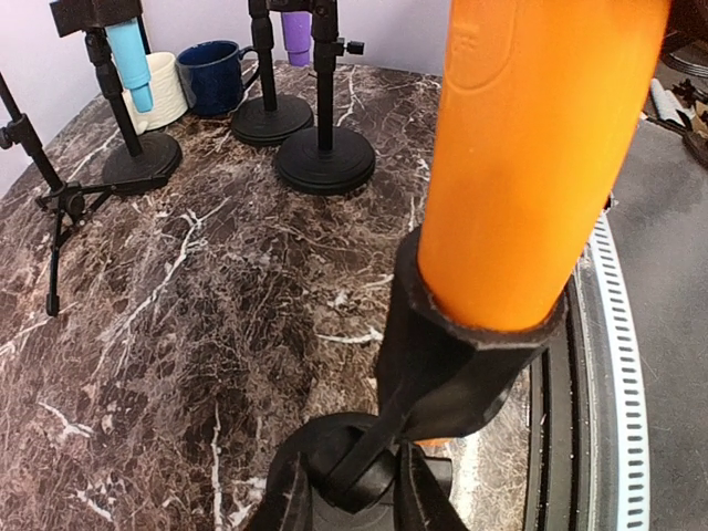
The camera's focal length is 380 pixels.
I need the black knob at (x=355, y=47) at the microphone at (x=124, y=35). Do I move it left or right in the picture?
left

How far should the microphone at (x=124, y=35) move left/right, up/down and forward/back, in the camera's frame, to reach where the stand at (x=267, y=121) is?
right by 11.0 centimeters, then down by 3.4 centimeters, then forward by 18.0 centimeters

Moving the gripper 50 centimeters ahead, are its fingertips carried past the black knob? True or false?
true

